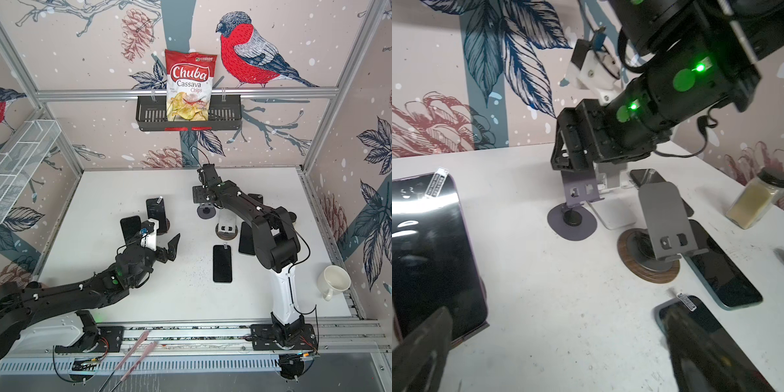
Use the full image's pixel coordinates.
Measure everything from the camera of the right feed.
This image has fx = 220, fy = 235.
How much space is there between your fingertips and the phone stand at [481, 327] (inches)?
6.1
